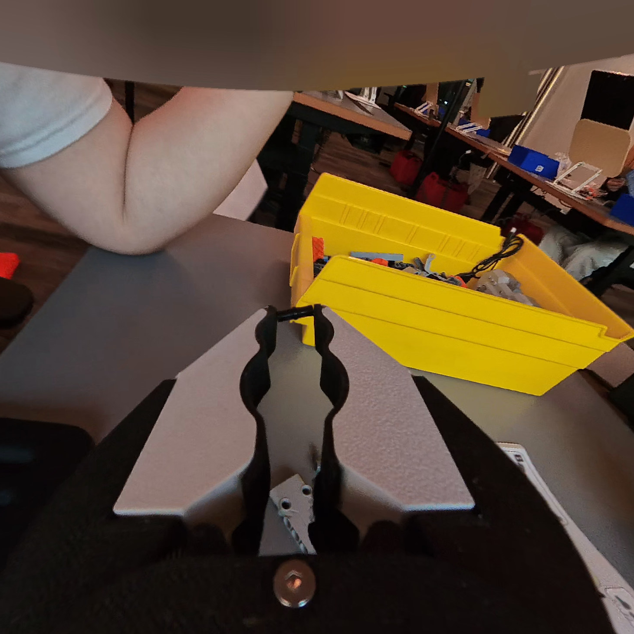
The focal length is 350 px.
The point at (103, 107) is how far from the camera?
Roughly 0.278 metres from the viewpoint.
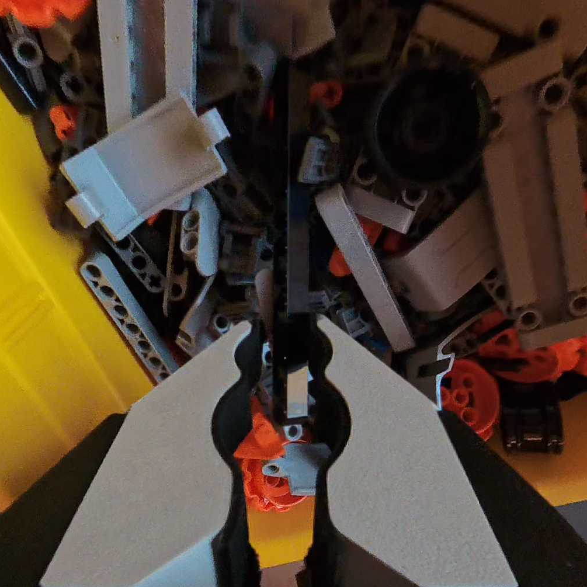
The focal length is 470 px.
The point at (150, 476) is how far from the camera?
Roughly 0.076 metres from the viewpoint.
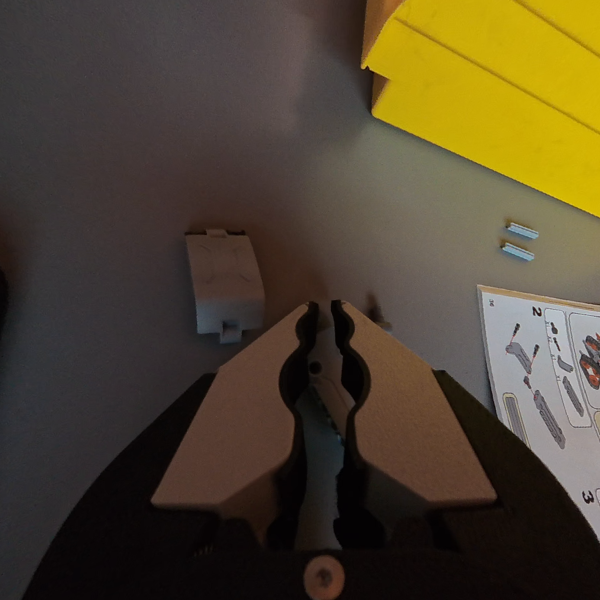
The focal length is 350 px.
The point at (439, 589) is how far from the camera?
Roughly 0.043 metres from the viewpoint.
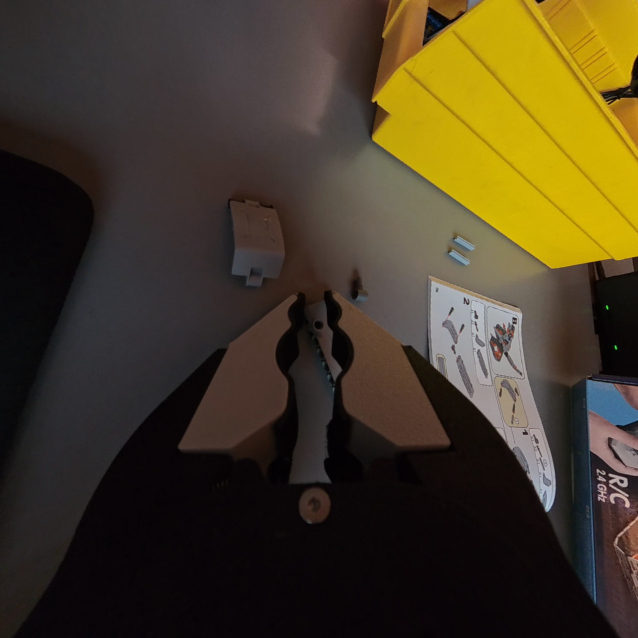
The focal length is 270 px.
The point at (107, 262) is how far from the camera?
Roughly 0.116 metres from the viewpoint.
